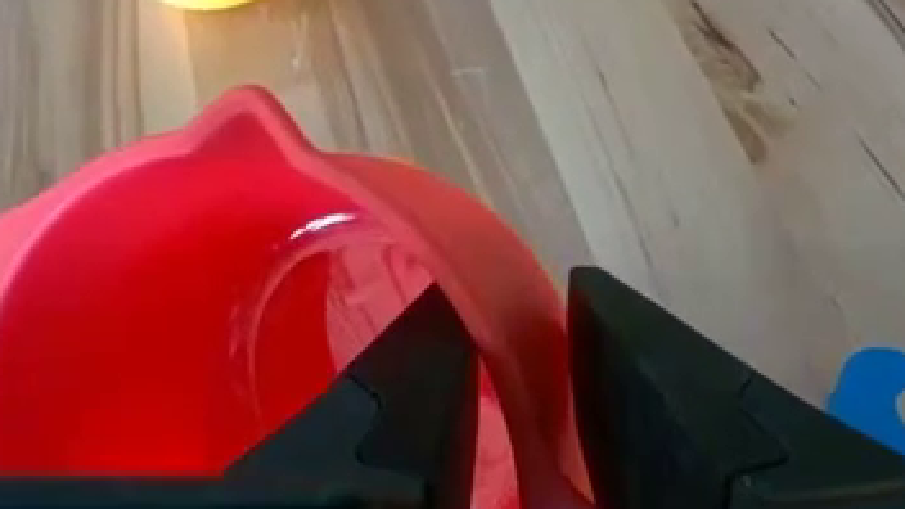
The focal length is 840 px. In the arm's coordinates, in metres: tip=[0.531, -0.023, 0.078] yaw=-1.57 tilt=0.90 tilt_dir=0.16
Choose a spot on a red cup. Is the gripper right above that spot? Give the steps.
Red cup: pixel (104, 335)
Spot straight below the gripper: (580, 444)
Gap right in the image ~ -0.069 m
Gap up in the image ~ 0.004 m
Image right, in the arm's axes = (cos(yaw), sin(yaw)) = (cos(-1.57), sin(-1.57)) = (0.001, -1.000)
Image up, in the arm's axes = (-sin(yaw), cos(yaw)) = (1.000, 0.001)
Move = gap right * image right + gap up * image up = -0.069 * (0.001, -1.000) + 0.004 * (1.000, 0.001) = (0.004, 0.069) m
New position = tip + move = (0.531, -0.023) + (0.004, 0.069) = (0.535, 0.046) m
Distance to move = sqrt(0.004**2 + 0.069**2) = 0.069 m
Lined up (within 0.02 m)? 0.069 >= 0.02, so no
